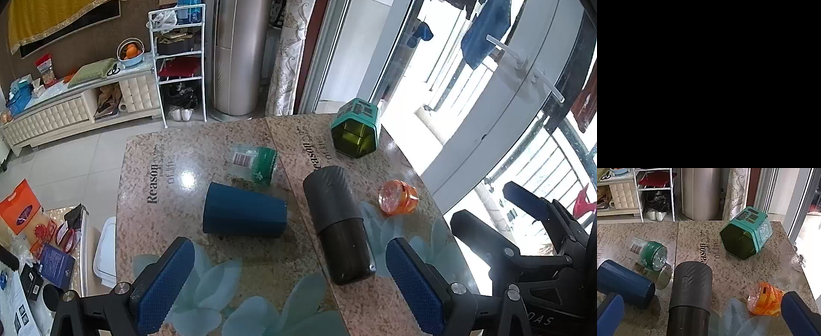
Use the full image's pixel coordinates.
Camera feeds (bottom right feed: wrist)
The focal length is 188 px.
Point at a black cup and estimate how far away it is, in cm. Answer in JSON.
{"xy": [689, 307], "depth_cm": 29.6}
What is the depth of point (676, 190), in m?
1.68
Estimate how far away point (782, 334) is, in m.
0.32
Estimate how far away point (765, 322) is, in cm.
34.5
